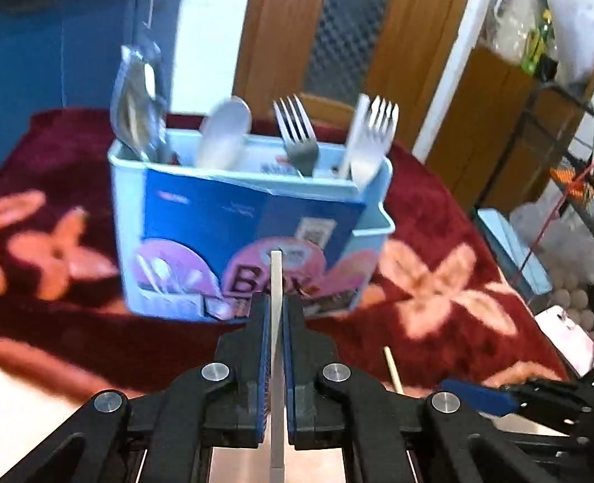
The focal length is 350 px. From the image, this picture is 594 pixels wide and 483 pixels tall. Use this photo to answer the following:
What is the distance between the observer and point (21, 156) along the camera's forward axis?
0.983ft

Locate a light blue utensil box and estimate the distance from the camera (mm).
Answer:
[253,233], 186 mm

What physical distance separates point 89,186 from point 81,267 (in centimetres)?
10.2

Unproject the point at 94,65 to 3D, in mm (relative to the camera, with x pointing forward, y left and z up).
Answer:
(768, 571, 488)

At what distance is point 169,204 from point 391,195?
311 millimetres

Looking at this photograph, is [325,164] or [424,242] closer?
[325,164]

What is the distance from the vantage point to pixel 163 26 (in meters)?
1.083

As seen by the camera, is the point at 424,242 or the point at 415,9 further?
the point at 415,9

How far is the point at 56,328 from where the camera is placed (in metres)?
0.192

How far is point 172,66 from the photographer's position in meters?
1.340

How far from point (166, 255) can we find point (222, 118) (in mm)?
90

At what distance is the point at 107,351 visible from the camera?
0.638 feet

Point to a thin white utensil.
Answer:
(276, 390)

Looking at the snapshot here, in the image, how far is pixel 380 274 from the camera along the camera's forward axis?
337mm

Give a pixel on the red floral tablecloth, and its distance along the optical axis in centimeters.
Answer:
(50, 177), 29.2 centimeters

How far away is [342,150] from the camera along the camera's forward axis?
25.8 centimetres

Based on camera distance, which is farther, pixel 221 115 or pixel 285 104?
pixel 285 104

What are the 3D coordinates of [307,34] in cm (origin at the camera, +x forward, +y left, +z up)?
(121.4, -4.9, 82.4)

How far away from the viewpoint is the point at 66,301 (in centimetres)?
22.8
